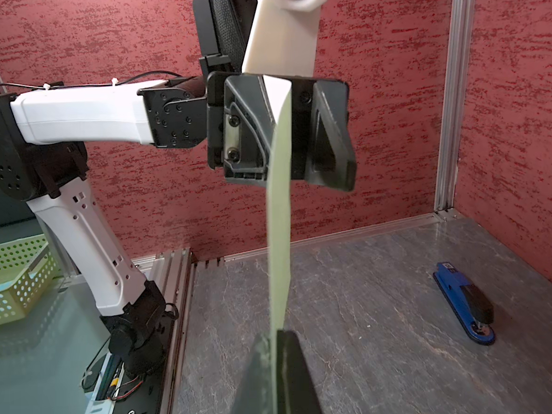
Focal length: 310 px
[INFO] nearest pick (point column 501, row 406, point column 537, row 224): Point column 501, row 406
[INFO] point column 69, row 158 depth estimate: 413mm
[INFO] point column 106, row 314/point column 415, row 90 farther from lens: Point column 415, row 90
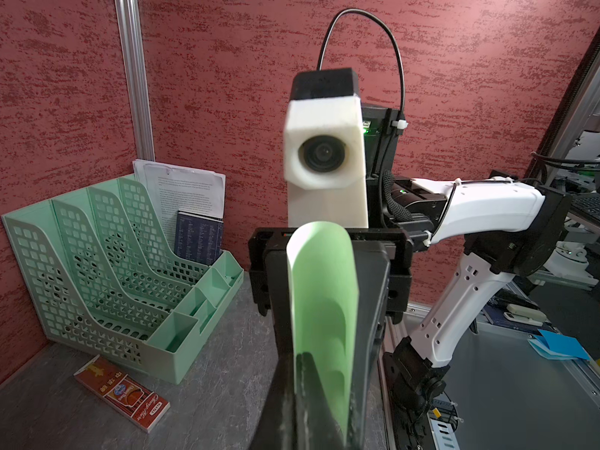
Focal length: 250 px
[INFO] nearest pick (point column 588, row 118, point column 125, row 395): Point column 125, row 395
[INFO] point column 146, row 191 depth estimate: 627mm
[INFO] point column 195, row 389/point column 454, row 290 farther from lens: Point column 195, row 389
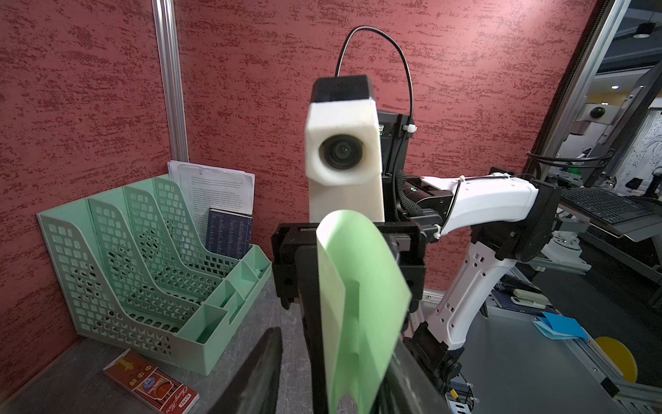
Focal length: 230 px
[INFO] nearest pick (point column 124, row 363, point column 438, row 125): Point column 124, row 363
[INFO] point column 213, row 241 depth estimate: 704mm
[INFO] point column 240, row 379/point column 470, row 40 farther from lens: Point column 470, row 40
